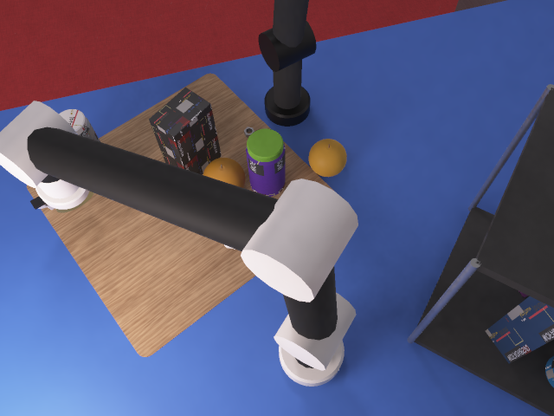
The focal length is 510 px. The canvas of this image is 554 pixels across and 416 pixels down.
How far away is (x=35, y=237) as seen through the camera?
3.099 feet

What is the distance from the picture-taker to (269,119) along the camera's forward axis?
1.06m

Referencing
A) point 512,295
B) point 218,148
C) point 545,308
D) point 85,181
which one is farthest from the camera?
point 218,148

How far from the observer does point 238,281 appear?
89.3cm

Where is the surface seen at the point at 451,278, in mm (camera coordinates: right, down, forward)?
(301, 122, 873)

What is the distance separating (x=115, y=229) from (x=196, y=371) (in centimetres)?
30.9

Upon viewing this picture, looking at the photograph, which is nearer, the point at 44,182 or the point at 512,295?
the point at 44,182

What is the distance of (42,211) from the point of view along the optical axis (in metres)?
0.97

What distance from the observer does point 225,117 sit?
3.507 ft

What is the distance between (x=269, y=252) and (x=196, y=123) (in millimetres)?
502

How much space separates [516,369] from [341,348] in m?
0.28

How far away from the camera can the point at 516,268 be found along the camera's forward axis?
0.54 m

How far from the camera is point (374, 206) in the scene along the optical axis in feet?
3.15

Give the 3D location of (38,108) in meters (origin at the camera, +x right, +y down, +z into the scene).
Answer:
(-0.311, -0.129, 0.661)

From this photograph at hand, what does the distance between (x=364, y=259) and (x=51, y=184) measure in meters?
0.53

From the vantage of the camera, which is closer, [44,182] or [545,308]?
[545,308]

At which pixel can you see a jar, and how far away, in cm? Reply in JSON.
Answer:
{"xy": [266, 162], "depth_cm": 87.2}

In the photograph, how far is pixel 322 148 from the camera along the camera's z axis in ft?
3.10
